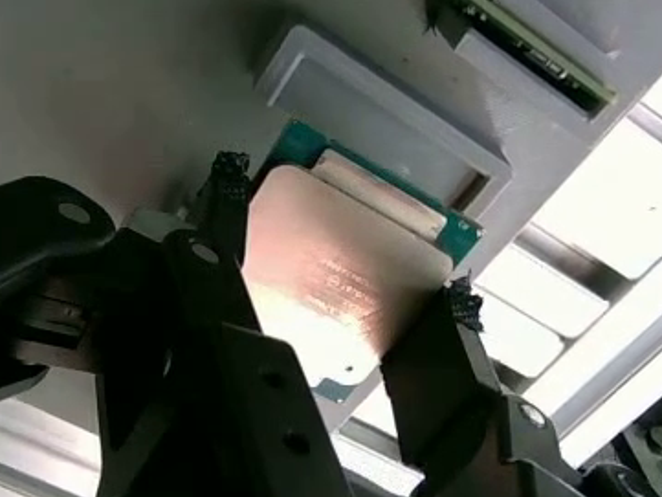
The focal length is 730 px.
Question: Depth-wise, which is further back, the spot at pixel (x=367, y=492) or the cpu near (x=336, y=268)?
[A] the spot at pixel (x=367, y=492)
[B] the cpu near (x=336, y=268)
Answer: B

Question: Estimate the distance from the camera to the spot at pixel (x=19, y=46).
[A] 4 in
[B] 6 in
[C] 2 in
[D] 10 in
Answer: B

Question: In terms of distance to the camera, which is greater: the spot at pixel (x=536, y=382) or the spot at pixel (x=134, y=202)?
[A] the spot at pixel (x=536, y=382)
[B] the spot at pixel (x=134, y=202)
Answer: A

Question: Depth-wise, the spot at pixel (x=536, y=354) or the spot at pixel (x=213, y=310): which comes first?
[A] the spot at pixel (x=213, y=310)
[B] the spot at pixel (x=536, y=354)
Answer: A

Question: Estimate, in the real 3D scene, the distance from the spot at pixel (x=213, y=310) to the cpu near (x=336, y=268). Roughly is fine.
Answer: 2 in

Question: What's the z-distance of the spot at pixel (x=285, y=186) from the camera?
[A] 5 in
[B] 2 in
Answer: A

